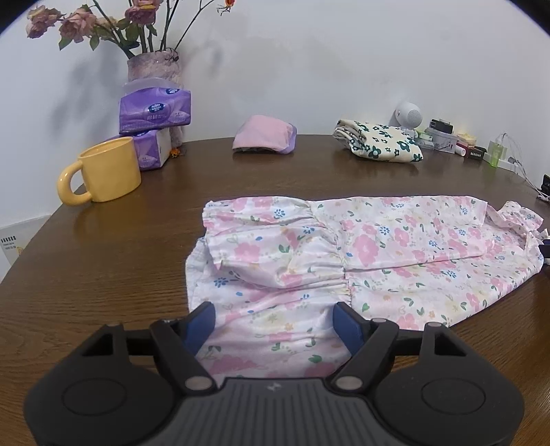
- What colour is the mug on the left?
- The mug is yellow.
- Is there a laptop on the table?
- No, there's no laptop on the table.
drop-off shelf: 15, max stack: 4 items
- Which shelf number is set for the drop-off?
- Shelf 15
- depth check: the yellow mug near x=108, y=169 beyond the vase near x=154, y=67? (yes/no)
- no
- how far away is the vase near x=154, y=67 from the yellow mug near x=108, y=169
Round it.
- 28 cm
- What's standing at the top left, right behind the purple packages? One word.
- Vase
